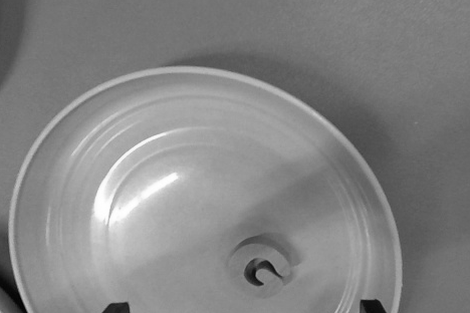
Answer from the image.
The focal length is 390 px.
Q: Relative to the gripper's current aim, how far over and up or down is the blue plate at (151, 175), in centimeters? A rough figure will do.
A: left: 5, up: 5
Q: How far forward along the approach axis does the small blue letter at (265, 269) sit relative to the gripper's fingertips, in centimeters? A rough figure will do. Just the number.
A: 4
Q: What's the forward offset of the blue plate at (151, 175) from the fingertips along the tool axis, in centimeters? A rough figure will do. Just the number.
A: 5
